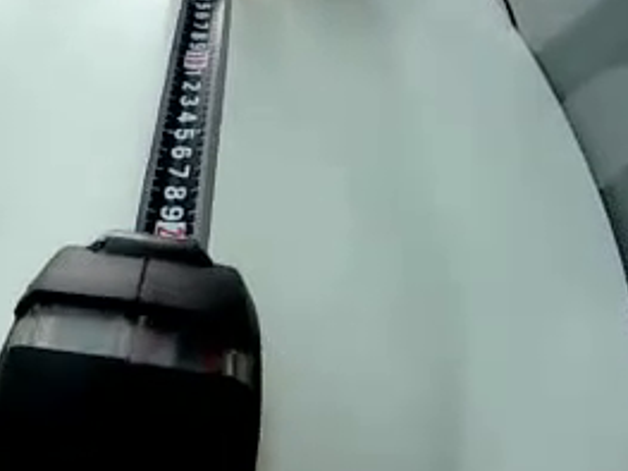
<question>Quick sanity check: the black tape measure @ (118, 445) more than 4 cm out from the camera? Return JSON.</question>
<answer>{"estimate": true}</answer>
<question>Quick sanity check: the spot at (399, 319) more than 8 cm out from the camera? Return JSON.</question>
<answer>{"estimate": true}</answer>
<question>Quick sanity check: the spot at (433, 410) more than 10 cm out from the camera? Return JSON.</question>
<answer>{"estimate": true}</answer>
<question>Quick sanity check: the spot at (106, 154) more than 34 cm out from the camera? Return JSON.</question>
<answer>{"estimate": false}</answer>
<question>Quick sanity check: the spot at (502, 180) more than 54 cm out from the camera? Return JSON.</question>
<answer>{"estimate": false}</answer>
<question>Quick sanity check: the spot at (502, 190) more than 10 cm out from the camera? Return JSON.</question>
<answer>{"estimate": true}</answer>
